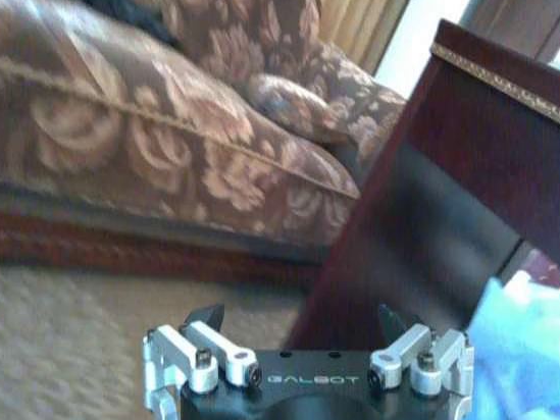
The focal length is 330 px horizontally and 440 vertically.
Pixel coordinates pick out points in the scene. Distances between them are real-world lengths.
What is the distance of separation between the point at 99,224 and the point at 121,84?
10.81 inches

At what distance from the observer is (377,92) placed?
4.538 feet

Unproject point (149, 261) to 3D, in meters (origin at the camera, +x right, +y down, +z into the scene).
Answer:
(-0.346, 0.102, 0.887)

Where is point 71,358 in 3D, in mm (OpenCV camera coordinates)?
(-456, 244, 735)

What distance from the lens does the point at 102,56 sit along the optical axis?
642 mm

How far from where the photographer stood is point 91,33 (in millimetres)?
679

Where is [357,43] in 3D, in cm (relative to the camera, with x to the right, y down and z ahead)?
(73.4, -118.4, 310.5)

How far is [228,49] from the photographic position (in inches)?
52.10

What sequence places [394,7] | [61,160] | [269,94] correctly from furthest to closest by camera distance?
[394,7]
[269,94]
[61,160]

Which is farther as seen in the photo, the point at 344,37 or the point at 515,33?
the point at 344,37

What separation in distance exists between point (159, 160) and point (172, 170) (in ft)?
0.114

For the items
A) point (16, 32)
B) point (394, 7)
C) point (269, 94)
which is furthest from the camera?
point (394, 7)

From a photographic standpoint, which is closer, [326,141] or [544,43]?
[326,141]

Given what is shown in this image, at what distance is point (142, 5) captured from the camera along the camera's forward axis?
1121mm

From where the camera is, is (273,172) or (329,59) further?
(329,59)

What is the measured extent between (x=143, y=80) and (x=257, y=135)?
303 millimetres

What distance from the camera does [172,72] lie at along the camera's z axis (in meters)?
0.808

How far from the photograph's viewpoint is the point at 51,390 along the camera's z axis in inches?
26.45

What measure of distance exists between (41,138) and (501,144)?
76.2cm

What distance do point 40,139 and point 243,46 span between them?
3.033 feet

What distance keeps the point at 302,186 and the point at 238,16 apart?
2.237ft

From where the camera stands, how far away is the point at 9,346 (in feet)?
2.251

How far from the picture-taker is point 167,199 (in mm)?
746
